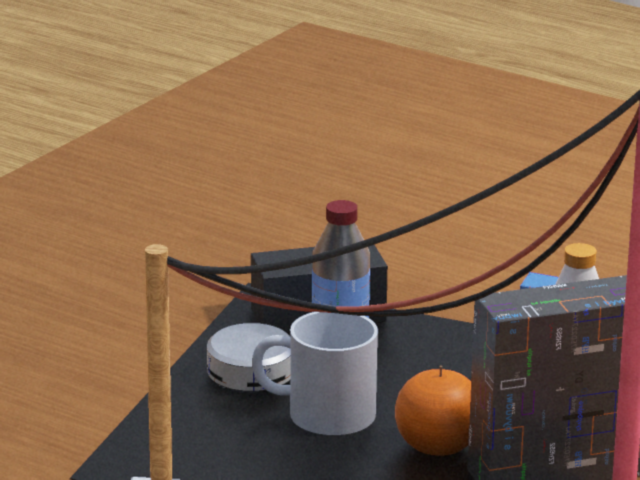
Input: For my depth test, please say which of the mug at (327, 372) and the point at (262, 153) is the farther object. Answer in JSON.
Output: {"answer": "point at (262, 153)"}
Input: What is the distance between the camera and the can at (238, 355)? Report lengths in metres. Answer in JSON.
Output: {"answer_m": 2.34}
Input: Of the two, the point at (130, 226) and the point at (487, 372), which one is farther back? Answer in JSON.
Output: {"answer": "point at (130, 226)"}
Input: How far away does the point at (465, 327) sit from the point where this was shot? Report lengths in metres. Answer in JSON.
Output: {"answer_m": 2.47}
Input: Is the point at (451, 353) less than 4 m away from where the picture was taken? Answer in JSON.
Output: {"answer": true}
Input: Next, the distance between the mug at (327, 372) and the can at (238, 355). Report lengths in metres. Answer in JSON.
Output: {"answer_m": 0.13}
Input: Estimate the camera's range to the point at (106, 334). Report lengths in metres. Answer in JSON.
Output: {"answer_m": 2.45}
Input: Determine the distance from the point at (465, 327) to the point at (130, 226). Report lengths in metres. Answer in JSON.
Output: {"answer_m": 0.42}
